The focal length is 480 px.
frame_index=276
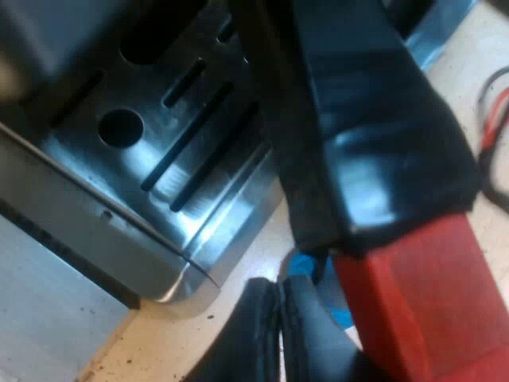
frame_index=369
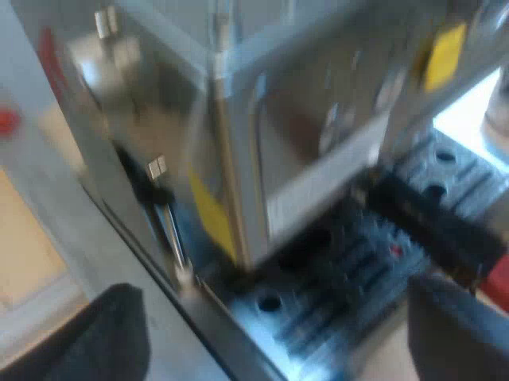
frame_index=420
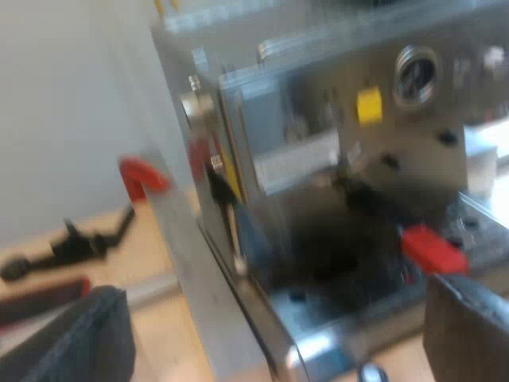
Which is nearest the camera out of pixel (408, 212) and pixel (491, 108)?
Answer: pixel (491, 108)
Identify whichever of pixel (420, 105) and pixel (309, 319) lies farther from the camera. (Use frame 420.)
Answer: pixel (309, 319)
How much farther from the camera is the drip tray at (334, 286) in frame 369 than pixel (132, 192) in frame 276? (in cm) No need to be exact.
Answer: 18 cm
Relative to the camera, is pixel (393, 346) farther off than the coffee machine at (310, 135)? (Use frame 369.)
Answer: yes
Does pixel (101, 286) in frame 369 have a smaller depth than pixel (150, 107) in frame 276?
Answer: no
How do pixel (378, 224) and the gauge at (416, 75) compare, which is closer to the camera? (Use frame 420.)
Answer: the gauge at (416, 75)
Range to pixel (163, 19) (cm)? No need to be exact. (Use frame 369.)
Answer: 14 cm
